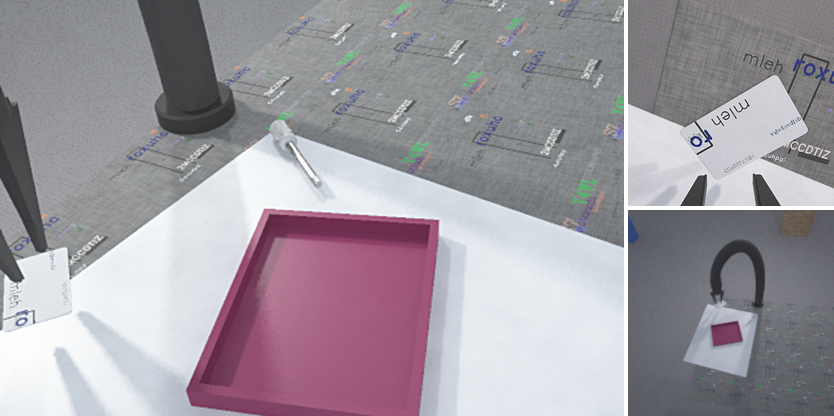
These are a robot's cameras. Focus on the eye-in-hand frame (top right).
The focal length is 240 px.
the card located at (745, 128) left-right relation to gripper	right
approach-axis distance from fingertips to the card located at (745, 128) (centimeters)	3.8
